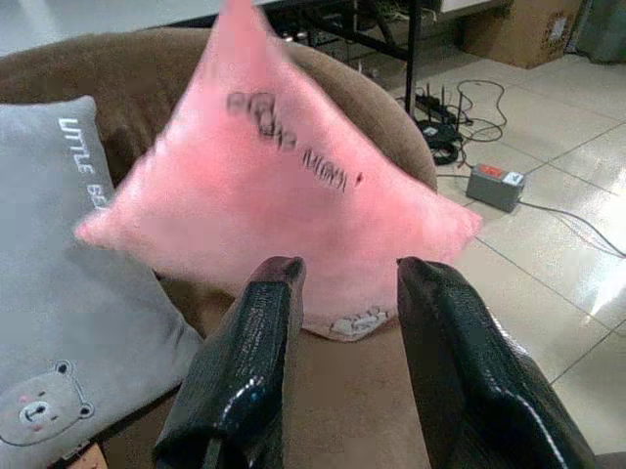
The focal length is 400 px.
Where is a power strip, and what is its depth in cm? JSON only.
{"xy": [497, 185], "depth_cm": 135.4}
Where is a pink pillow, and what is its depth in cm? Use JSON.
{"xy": [273, 194], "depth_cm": 36.5}
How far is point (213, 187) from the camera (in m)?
0.353
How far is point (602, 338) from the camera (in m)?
1.024
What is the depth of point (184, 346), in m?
0.506
